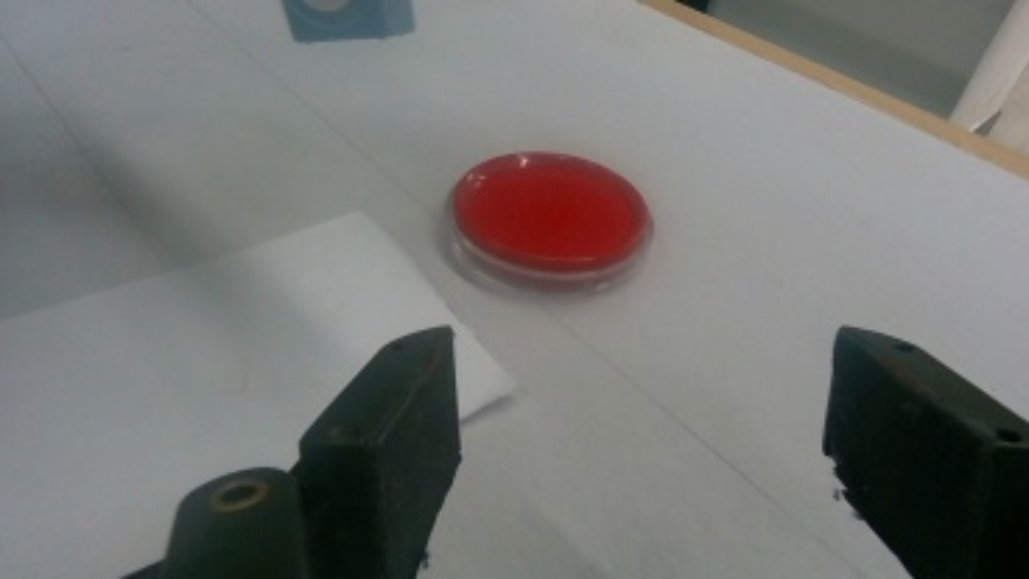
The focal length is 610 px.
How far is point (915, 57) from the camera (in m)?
1.450
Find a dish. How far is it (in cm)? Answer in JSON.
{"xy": [549, 213], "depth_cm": 23.1}
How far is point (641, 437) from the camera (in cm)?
17.9
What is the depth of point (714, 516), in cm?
16.4
